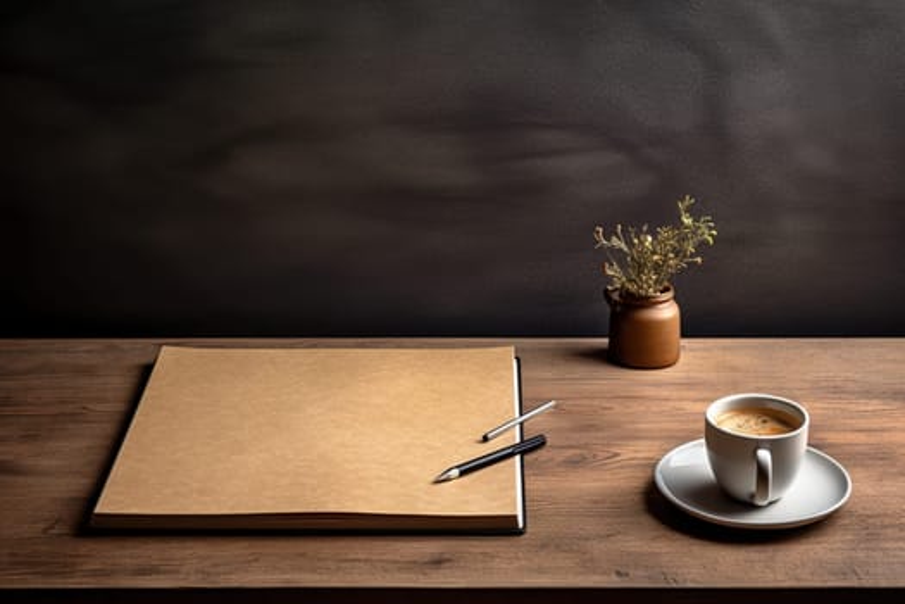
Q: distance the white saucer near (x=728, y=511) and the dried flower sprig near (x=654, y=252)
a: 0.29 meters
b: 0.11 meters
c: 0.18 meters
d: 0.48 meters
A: a
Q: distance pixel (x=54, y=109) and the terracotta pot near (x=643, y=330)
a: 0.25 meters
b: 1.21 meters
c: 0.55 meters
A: c
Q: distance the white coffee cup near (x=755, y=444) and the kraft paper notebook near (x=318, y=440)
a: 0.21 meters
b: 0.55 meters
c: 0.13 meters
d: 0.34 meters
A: d
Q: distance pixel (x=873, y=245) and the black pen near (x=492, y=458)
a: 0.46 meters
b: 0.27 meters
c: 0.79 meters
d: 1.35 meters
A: a
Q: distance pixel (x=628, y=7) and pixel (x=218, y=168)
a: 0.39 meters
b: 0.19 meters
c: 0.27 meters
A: a
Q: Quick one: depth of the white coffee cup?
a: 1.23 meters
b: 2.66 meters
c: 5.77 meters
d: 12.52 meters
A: a
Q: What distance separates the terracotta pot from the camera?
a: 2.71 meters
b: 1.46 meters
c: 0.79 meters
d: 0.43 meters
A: b
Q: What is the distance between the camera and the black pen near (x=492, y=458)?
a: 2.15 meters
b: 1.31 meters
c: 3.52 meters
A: b
